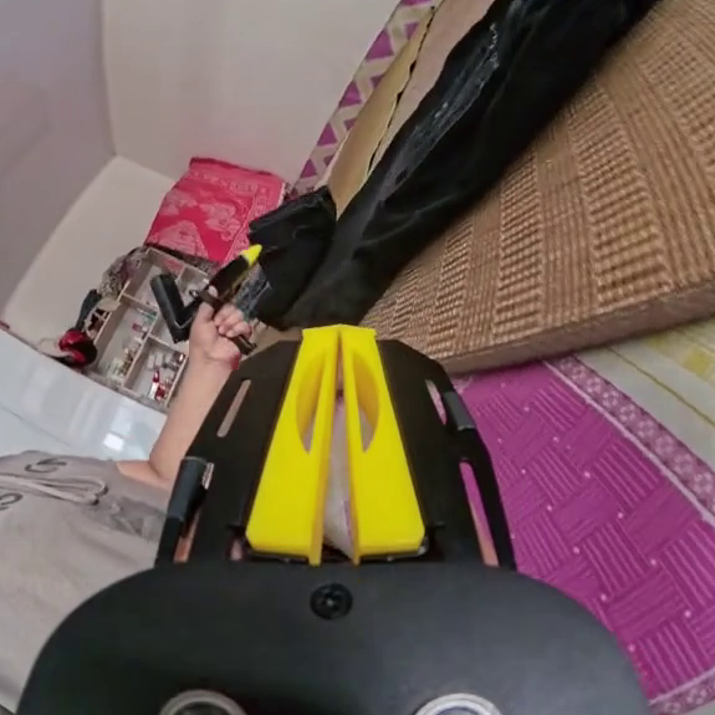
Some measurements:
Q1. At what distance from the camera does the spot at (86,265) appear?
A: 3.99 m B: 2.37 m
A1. B

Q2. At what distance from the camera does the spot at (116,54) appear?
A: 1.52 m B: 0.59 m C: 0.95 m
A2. A

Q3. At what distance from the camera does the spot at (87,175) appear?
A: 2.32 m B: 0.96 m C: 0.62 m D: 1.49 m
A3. A

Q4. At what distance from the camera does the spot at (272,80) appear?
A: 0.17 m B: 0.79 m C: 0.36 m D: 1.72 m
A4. D

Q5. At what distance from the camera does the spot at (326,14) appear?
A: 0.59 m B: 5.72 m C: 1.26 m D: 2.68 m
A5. C

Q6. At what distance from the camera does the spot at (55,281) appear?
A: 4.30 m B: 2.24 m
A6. B

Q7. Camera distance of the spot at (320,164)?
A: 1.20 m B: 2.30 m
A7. B

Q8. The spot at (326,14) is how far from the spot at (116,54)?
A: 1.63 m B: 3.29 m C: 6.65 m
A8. A

